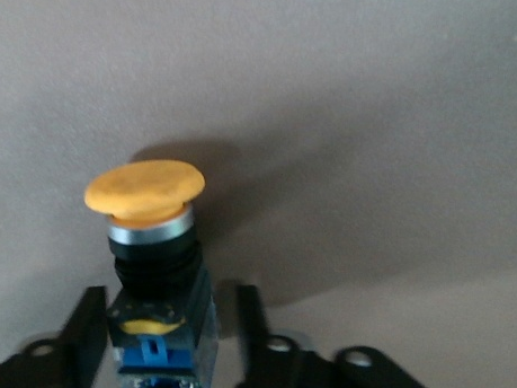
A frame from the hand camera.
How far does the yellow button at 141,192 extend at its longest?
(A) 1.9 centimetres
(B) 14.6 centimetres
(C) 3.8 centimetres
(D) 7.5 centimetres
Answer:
(C)
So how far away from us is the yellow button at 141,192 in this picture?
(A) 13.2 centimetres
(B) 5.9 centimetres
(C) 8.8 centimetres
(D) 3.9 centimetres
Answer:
(A)
